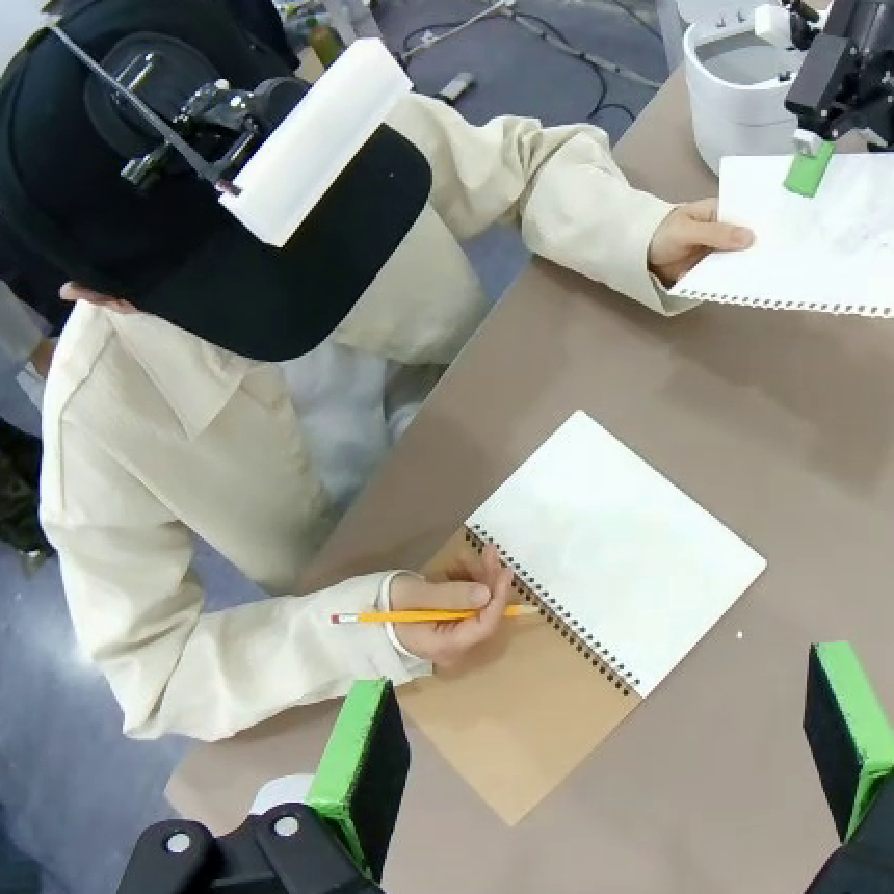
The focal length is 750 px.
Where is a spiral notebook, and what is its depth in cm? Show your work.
Pixel: (626, 566)
Edge pixels: (429, 736), (676, 489)
Apparent size = √((676 − 429)² + (736 − 489)²) = 349 px
Actual size ≈ 28.0 cm
Distance = focal length × actual size ÷ apparent size = 750 × 28.0 ÷ 349 = 60.2 cm
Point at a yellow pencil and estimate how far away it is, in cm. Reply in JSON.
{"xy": [516, 610], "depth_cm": 58.2}
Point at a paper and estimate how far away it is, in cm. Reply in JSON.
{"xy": [884, 244], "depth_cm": 44.7}
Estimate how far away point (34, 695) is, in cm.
165.4
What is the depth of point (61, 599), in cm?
175.3
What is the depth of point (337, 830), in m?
0.099
